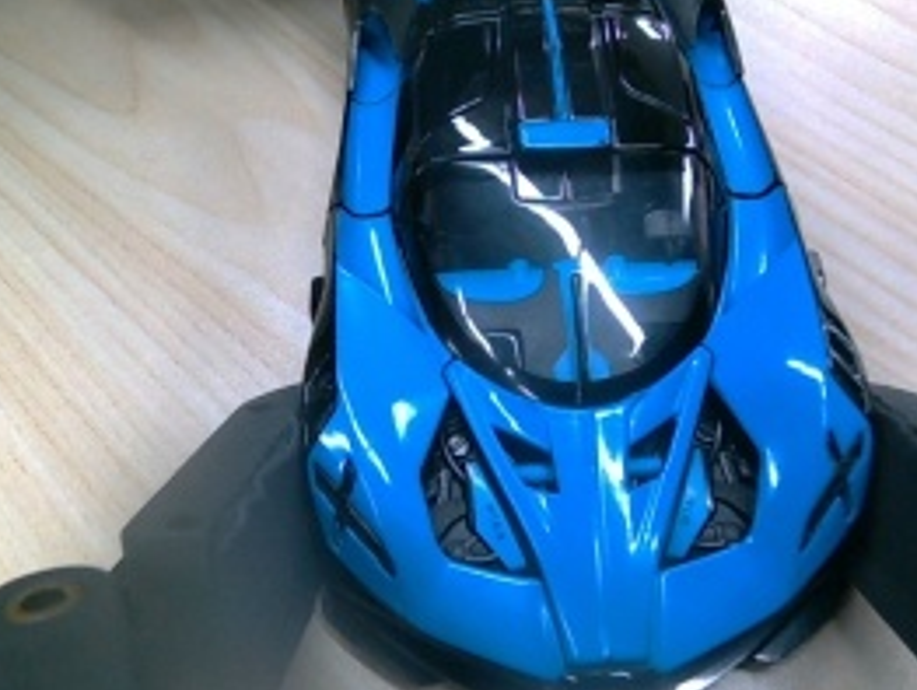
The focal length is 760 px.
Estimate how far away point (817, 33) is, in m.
0.160
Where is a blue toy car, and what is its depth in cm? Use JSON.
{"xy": [586, 390], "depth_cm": 7.8}
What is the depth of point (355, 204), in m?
0.090
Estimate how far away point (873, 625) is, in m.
0.096
